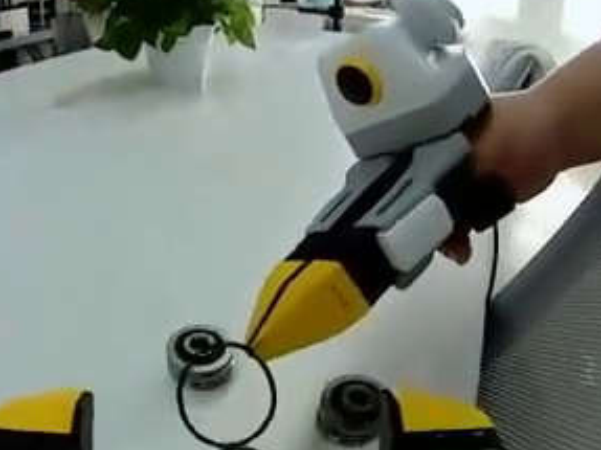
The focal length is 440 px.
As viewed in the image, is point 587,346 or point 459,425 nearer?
point 459,425

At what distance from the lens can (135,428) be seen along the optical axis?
0.225 m

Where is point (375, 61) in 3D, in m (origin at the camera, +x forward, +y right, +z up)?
(0.199, 0.037, 0.077)

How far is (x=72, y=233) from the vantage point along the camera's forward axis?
380mm

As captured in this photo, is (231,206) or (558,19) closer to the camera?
(231,206)

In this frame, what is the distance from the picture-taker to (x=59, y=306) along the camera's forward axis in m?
0.298

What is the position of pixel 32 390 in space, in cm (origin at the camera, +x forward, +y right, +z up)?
(23.0, -16.6, -10.9)

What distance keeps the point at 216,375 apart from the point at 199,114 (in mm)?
534

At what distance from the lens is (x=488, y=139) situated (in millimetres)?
217

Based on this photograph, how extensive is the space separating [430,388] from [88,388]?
21.9 centimetres

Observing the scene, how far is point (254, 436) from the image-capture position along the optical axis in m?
0.230

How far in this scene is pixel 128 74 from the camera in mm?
923

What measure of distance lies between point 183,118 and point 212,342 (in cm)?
49.6

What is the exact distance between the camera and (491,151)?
218mm

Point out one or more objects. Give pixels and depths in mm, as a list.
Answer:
- wheel [199, 356]: 253 mm

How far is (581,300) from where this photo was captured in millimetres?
267

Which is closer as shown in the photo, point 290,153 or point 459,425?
point 459,425

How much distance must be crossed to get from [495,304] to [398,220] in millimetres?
232
